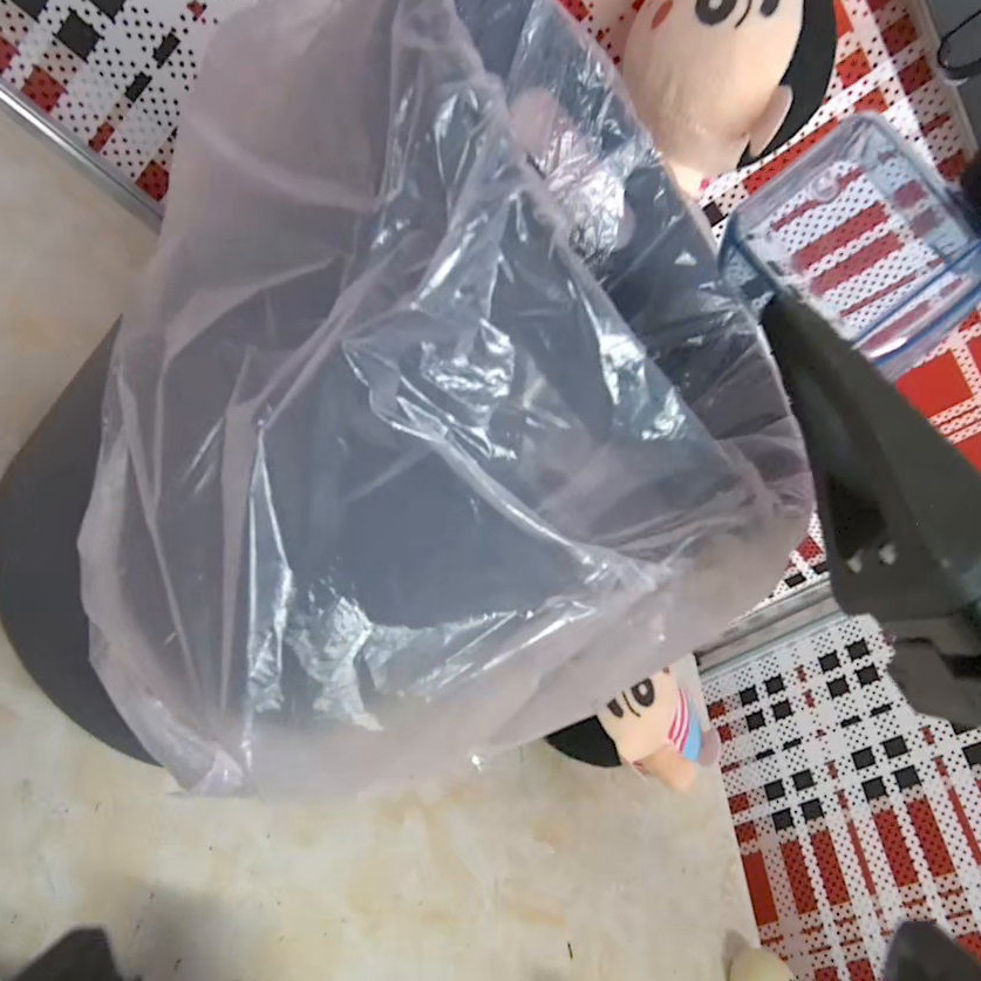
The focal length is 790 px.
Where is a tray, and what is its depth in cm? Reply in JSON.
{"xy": [862, 238], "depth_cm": 20.2}
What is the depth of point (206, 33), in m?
0.492
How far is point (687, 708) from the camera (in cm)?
66.6
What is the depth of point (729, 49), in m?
0.401
